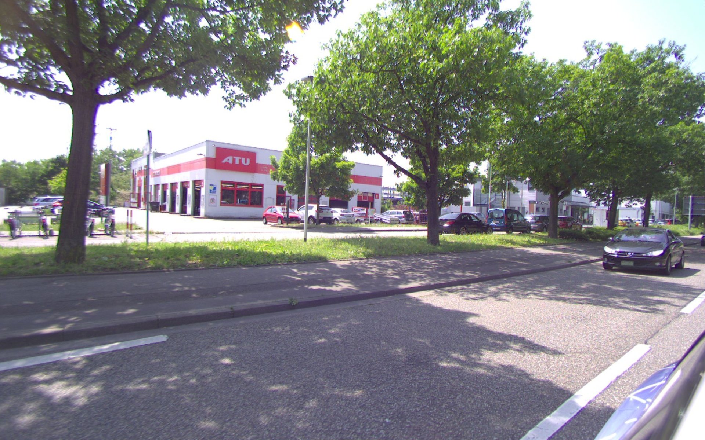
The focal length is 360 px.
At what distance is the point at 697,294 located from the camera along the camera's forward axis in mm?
7722

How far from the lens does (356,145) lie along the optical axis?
52.0ft

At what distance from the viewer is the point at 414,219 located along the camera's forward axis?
36.9 meters

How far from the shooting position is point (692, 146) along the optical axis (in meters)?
20.9

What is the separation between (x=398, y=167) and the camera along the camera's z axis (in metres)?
14.8

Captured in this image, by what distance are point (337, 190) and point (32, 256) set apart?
18.8 m

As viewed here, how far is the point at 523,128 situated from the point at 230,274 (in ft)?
54.6

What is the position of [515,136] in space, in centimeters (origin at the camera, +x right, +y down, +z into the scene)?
(848, -385, 1843)

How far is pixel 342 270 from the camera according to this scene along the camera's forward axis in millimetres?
8660

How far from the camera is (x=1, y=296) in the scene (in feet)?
17.8

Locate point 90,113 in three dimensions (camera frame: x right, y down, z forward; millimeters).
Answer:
(-5340, -2036, 7561)

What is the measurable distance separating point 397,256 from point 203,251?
5629 mm

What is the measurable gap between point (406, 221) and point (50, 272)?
2865cm

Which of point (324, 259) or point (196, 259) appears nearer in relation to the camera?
point (196, 259)

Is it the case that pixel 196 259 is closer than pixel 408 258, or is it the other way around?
pixel 196 259

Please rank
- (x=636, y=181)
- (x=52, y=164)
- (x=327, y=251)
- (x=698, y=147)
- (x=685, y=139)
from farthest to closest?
(x=52, y=164)
(x=636, y=181)
(x=685, y=139)
(x=698, y=147)
(x=327, y=251)

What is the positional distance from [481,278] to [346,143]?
726 cm

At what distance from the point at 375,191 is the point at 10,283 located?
42.8 m

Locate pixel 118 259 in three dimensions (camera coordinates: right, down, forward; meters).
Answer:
(-4.89, 0.90, 7.77)

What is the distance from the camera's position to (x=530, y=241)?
17.8 m

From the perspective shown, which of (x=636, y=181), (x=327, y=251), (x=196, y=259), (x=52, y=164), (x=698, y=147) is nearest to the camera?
(x=196, y=259)

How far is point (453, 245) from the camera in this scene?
1439 cm
